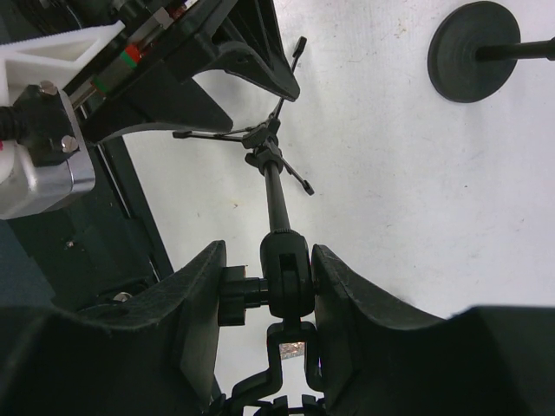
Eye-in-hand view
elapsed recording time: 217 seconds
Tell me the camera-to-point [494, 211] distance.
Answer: 51.6 centimeters
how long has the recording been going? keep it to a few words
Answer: 217 seconds
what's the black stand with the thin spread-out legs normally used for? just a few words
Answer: holding a phone or camera steady
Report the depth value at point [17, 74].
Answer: 11.0 centimeters
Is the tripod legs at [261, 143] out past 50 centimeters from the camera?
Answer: no
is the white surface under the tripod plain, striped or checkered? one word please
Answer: plain
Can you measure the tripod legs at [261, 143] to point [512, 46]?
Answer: 30.9 centimeters
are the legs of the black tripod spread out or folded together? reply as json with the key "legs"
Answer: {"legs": "spread out"}
